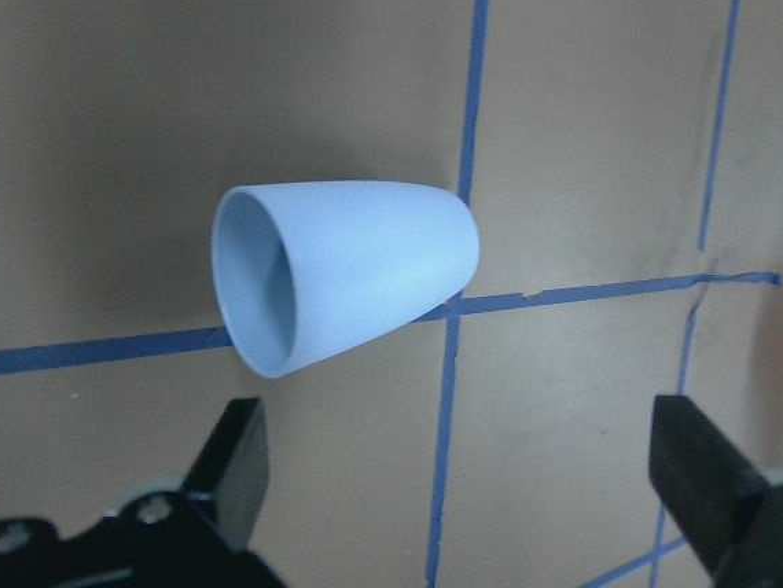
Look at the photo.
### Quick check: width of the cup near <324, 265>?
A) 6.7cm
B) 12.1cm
A)

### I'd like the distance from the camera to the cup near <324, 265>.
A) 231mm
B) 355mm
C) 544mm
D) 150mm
A)

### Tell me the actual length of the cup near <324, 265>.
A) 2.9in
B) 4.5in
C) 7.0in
B)

